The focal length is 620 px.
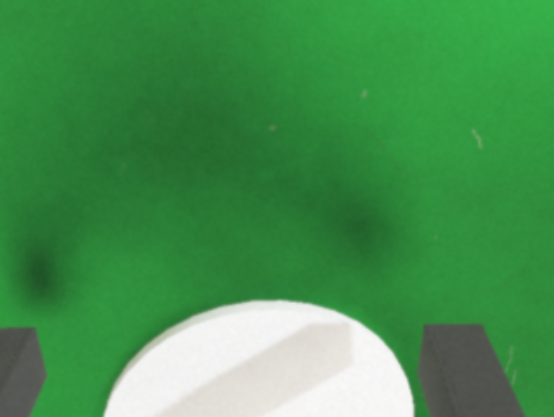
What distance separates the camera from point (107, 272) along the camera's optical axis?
0.160m

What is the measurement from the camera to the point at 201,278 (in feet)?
0.539

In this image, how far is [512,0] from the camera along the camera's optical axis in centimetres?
14.1

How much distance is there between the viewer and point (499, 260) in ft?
0.571

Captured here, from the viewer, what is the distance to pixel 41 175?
14.5cm

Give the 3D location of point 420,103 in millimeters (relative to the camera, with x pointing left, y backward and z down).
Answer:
(-35, -149, -25)

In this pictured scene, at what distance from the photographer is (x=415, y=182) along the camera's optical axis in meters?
0.159

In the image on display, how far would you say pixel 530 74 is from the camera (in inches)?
5.89

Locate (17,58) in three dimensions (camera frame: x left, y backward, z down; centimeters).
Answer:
(5.7, -13.2, -3.3)

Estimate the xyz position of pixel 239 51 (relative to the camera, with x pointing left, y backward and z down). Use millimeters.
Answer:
(8, -138, -35)

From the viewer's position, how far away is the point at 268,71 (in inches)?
5.54

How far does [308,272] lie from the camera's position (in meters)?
0.168
